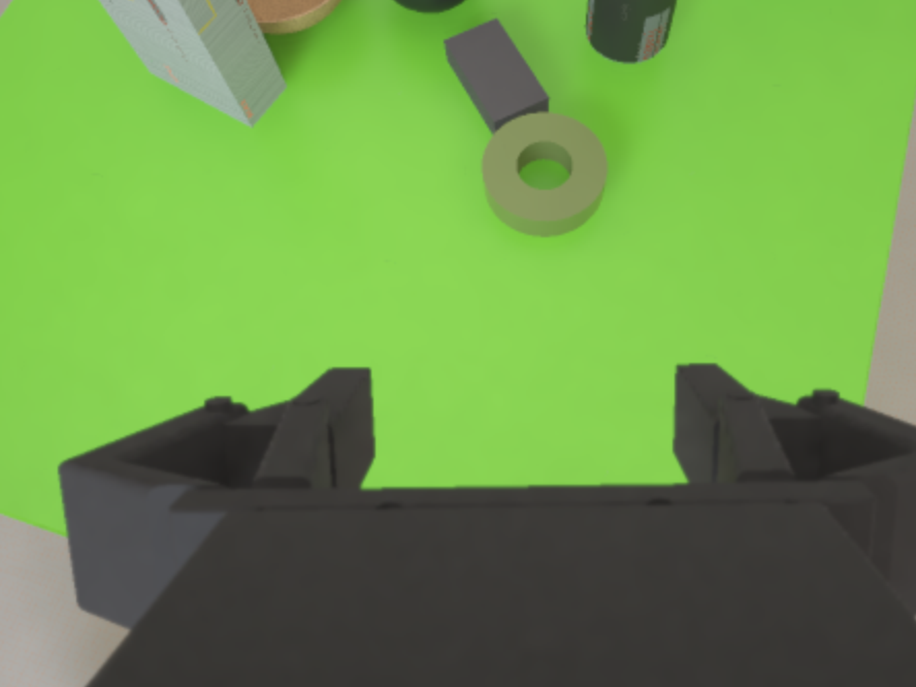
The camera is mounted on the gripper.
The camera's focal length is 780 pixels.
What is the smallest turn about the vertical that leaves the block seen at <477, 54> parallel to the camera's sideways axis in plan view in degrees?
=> 64
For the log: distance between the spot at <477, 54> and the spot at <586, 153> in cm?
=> 9.5
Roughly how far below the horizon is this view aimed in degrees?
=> 70
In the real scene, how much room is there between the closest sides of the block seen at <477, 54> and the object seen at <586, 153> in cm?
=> 0.4
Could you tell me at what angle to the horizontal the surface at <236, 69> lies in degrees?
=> 90
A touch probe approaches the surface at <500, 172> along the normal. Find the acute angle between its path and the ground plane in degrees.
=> 90
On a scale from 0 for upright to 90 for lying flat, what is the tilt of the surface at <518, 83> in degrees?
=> 90
